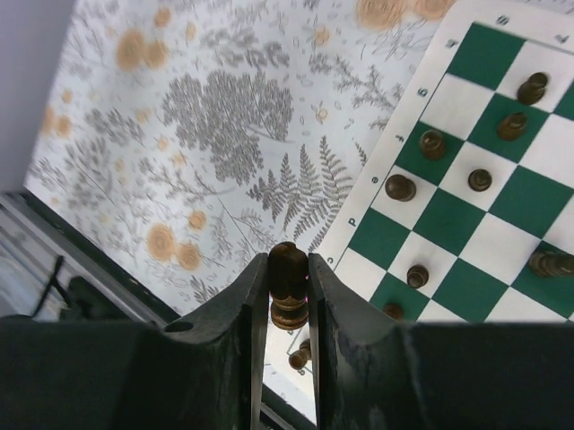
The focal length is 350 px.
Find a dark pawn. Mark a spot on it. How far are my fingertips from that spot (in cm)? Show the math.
Where the fingertips would meet: at (286, 264), depth ≈ 14.9 cm
Dark pawn: at (401, 188), depth ≈ 22.2 cm
Forward = object depth - fingertip depth = 22.2 - 14.9 = 7.3 cm
Right of the fingertips ≈ 7.2 cm
Down from the fingertips ≈ -3.8 cm
Distance = sqrt(forward^2 + right^2 + down^2) = sqrt(7.3^2 + 7.2^2 + (-3.8)^2) = 10.9 cm
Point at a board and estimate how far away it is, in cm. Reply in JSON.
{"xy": [475, 239], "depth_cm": 24.6}
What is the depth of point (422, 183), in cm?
26.1
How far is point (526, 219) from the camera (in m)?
0.23
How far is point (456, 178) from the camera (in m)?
0.25
